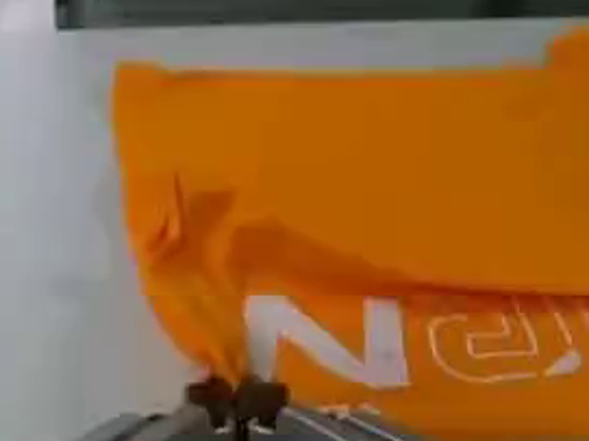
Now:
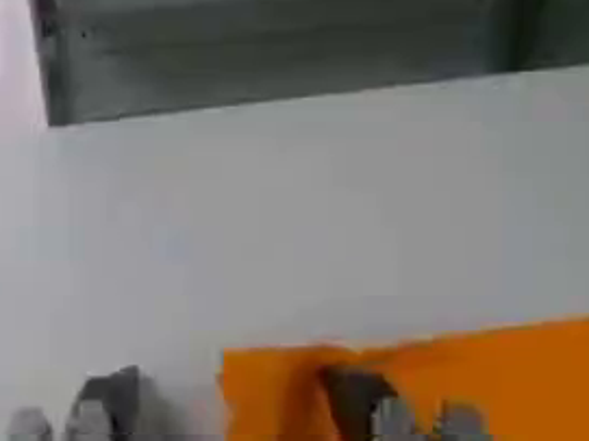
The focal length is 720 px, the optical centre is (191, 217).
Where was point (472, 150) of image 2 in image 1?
[337, 62]
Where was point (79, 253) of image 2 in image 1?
[48, 95]
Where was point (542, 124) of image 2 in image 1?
[397, 51]
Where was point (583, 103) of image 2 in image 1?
[436, 41]
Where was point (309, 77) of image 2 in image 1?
hidden
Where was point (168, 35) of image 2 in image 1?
[174, 5]
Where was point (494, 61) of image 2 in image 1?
hidden
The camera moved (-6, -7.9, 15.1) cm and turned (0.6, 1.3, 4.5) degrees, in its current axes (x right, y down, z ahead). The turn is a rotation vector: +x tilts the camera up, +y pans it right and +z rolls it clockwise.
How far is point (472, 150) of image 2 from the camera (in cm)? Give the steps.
In image 1: (337, 62)
Lens distortion: small
Corrected for the turn = (337, 62) rotated by (-0.6, -1.3, -4.5) degrees = (308, 60)
Disparity in x = 308 - 472 = -164 px
Pixels from centre = 308 - 191 = 117 px
Depth = (focal length · move right - pixels from centre · move ahead) / disparity = (720 · (-6) - 117 · 15.1) / (-164) = (-4320 - 1766.7) / (-164) = -6086.7 / (-164) = 37.1 cm
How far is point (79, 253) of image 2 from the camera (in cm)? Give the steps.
In image 1: (48, 95)
Lens distortion: small
Corrected for the turn = (48, 95) rotated by (-0.6, -1.3, -4.5) degrees = (22, 114)
Disparity in y = 114 - 253 = -139 px
Pixels from centre = 114 - 217 = -103 px
Depth = (focal length · move down - pixels from centre · move ahead) / disparity = (720 · (-7.9) - (-103) · 15.1) / (-139) = (-5688 - (-1555.3)) / (-139) = -4132.7 / (-139) = 29.7 cm
